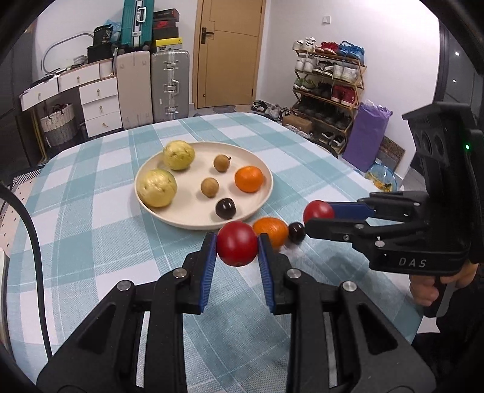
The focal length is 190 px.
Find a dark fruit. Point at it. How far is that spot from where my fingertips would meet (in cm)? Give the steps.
Where the fingertips would meet: pixel (236, 238), depth ≈ 13.1 cm
Dark fruit: pixel (296, 232), depth ≈ 23.2 cm
Forward = object depth − fingertip depth = 23.2 − 13.1 = 10.1 cm
Right of the fingertips ≈ 7.9 cm
Down from the fingertips ≈ 2.1 cm
Distance = √(forward² + right² + down²) = √(10.1² + 7.9² + 2.1²) = 13.0 cm
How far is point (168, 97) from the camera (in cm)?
158.1
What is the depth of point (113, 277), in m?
0.17
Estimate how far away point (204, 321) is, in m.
0.15
